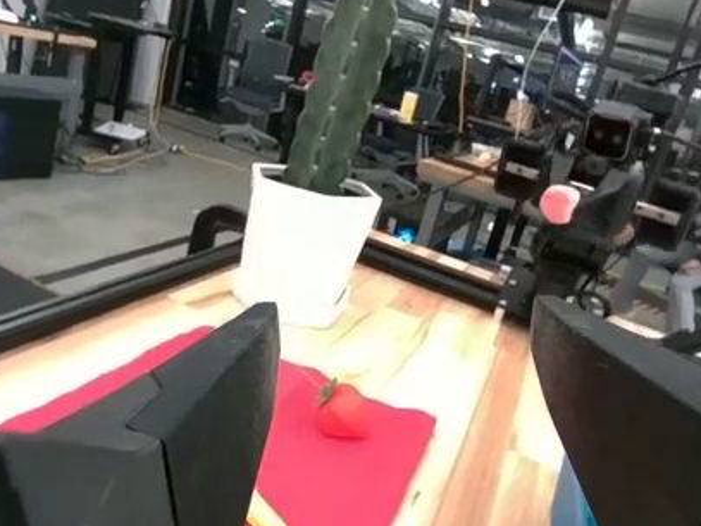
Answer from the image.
sideways offset the white pot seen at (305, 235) vs gripper
In centimeters, please. Return JSON. Positive means left.
=> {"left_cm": 5.7}
Determine whether the red strawberry seen at (343, 404) is within 24 centimeters of the end-effector fingertips. Return JSON.
=> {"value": false}
What lateral and vertical jog brings the TCP onto the line toward the red cloth seen at (333, 482) in centimeters? Return JSON. Positive means left and down.
=> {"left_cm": 2.3, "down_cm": 23.1}
